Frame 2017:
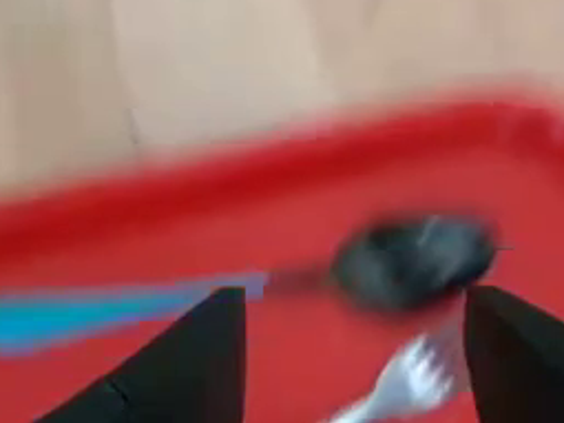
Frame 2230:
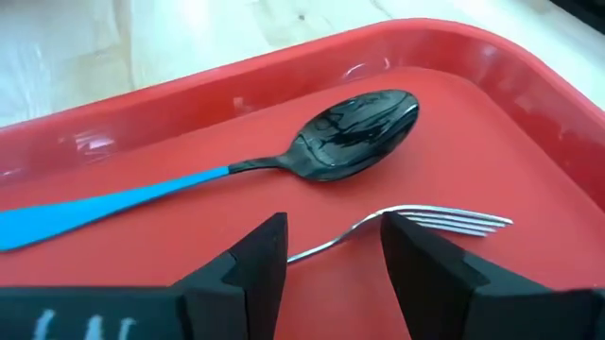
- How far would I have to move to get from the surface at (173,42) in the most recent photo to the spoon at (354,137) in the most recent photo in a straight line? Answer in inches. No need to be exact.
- 6 in
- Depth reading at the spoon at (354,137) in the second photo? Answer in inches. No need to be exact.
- 6 in
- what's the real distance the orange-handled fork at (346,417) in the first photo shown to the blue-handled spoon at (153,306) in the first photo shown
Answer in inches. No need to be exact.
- 3 in
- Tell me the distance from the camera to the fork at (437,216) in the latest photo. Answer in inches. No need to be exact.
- 5 in
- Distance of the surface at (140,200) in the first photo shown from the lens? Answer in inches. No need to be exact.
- 12 in
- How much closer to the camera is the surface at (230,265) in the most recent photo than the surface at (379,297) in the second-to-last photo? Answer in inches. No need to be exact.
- 9 in
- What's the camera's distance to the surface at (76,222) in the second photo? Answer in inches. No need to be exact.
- 5 in
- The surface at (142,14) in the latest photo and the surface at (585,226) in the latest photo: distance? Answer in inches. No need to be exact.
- 12 in
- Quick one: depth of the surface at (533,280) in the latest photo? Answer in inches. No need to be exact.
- 5 in
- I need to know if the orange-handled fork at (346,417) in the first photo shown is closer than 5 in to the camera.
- Nope
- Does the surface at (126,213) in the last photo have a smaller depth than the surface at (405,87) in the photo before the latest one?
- Yep
